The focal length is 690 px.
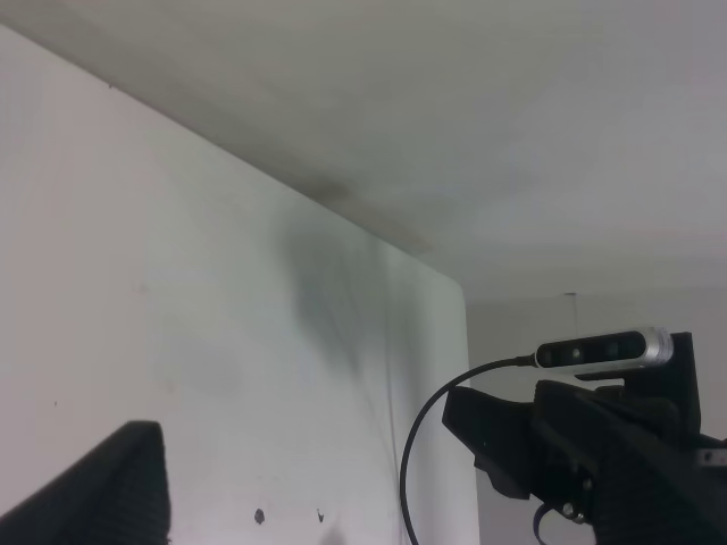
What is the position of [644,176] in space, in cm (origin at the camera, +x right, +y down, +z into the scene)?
(17.8, -5.8, 43.9)

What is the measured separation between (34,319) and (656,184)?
0.384 meters

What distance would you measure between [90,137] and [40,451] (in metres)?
0.102

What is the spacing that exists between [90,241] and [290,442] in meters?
0.154

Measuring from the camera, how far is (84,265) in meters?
0.229

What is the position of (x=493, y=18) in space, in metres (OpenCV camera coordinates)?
(0.052, -0.099, 0.275)

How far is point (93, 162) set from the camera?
0.768 ft

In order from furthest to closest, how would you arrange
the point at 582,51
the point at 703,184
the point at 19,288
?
the point at 703,184 > the point at 582,51 > the point at 19,288

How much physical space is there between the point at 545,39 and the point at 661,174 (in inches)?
7.42

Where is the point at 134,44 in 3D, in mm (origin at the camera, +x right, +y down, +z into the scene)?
(-86, -84, 263)

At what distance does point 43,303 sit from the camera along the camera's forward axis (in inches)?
8.44

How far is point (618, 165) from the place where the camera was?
0.420 m

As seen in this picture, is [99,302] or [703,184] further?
[703,184]

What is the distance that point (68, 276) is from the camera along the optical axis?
0.732ft

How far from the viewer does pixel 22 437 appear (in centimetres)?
20.4

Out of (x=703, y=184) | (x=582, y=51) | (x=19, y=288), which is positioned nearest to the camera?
(x=19, y=288)

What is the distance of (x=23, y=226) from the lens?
0.210m

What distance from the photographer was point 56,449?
0.703 ft

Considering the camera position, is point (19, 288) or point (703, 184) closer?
point (19, 288)

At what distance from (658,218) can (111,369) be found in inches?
16.61

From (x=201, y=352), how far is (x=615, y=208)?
1.089 feet

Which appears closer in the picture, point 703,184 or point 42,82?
point 42,82

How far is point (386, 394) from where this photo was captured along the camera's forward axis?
454mm
